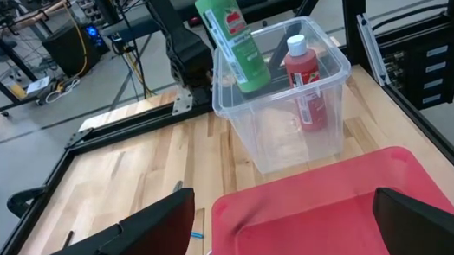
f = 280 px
Q: If the bottle near (217, 8) drifted to the left in the image and the smooth white cap near (296, 42) didn't move, would the two get closer horizontally?
[a] yes [b] no
A: [b] no
Q: If the robot's rightward approach in the camera view was meant to end in line with the bottle near (217, 8), which error did it make, overshot or stopped short?
[a] stopped short [b] overshot
A: [b] overshot
Q: Should a centred tool travel away from or towards the right side of the frame to grab the smooth white cap near (296, 42)?
[a] away from [b] towards
A: [b] towards
